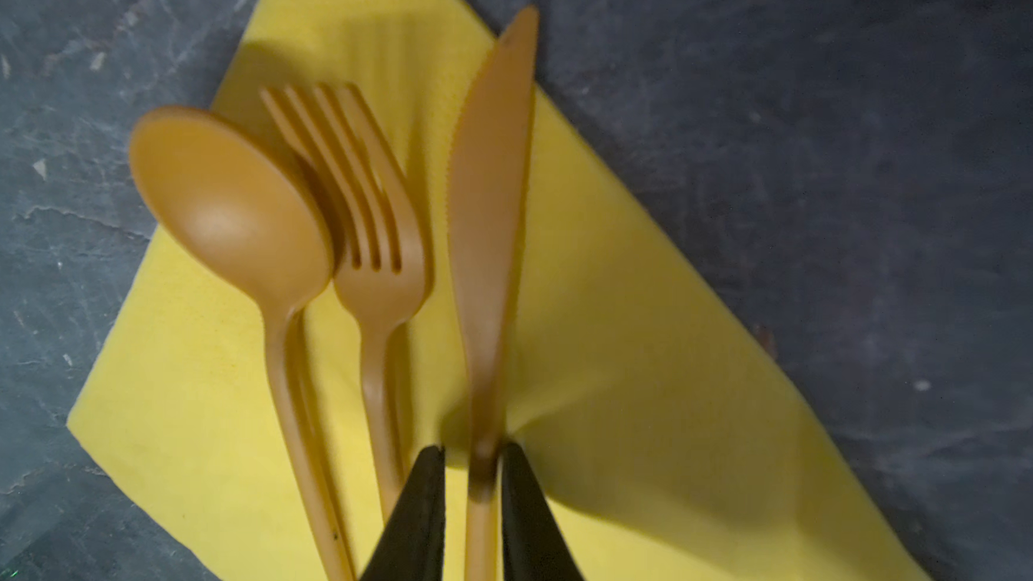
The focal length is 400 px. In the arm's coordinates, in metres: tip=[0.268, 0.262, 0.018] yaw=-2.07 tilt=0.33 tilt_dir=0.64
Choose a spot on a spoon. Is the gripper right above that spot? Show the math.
Spoon: at (230, 200)
Spot straight below the gripper: (469, 474)
Gap right in the image ≈ -0.046 m
Gap up in the image ≈ 0.061 m
Image right, in the arm's axes = (cos(yaw), sin(yaw)) = (cos(-2.07), sin(-2.07)) = (-0.479, -0.878)
Image up, in the arm's axes = (-sin(yaw), cos(yaw)) = (0.878, -0.479)
Move = gap right * image right + gap up * image up = -0.046 * (-0.479, -0.878) + 0.061 * (0.878, -0.479) = (0.076, 0.011) m
Goal = tip + move = (0.268, 0.262) + (0.076, 0.011) = (0.344, 0.273) m
Length of the move = sqrt(0.076^2 + 0.011^2) = 0.077 m
Lined up (within 0.02 m)? 0.077 >= 0.02, so no
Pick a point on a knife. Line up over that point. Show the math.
Knife: at (493, 129)
Spot straight below the gripper: (469, 474)
Gap right in the image ≈ 0.004 m
Gap up in the image ≈ 0.075 m
Image right, in the arm's axes = (cos(yaw), sin(yaw)) = (cos(-2.07), sin(-2.07)) = (-0.479, -0.878)
Image up, in the arm's axes = (-sin(yaw), cos(yaw)) = (0.878, -0.479)
Move = gap right * image right + gap up * image up = 0.004 * (-0.479, -0.878) + 0.075 * (0.878, -0.479) = (0.064, -0.039) m
Goal = tip + move = (0.268, 0.262) + (0.064, -0.039) = (0.332, 0.223) m
Length of the move = sqrt(0.064^2 + (-0.039)^2) = 0.075 m
Already lined up (within 0.02 m)? 0.075 >= 0.02, so no
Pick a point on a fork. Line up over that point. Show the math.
Fork: at (383, 261)
Spot straight below the gripper: (469, 474)
Gap right in the image ≈ -0.018 m
Gap up in the image ≈ 0.049 m
Image right, in the arm's axes = (cos(yaw), sin(yaw)) = (cos(-2.07), sin(-2.07)) = (-0.479, -0.878)
Image up, in the arm's axes = (-sin(yaw), cos(yaw)) = (0.878, -0.479)
Move = gap right * image right + gap up * image up = -0.018 * (-0.479, -0.878) + 0.049 * (0.878, -0.479) = (0.052, -0.008) m
Goal = tip + move = (0.268, 0.262) + (0.052, -0.008) = (0.320, 0.254) m
Length of the move = sqrt(0.052^2 + (-0.008)^2) = 0.053 m
Already lined up (within 0.02 m)? 0.053 >= 0.02, so no
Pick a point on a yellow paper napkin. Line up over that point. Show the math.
Yellow paper napkin: at (717, 512)
Spot straight below the gripper: (469, 474)
Gap right in the image ≈ 0.053 m
Gap up in the image ≈ 0.001 m
Image right, in the arm's axes = (cos(yaw), sin(yaw)) = (cos(-2.07), sin(-2.07)) = (-0.479, -0.878)
Image up, in the arm's axes = (-sin(yaw), cos(yaw)) = (0.878, -0.479)
Move = gap right * image right + gap up * image up = 0.053 * (-0.479, -0.878) + 0.001 * (0.878, -0.479) = (-0.025, -0.047) m
Goal = tip + move = (0.268, 0.262) + (-0.025, -0.047) = (0.243, 0.215) m
Length of the move = sqrt((-0.025)^2 + (-0.047)^2) = 0.053 m
Already lined up (within 0.02 m)? 0.053 >= 0.02, so no
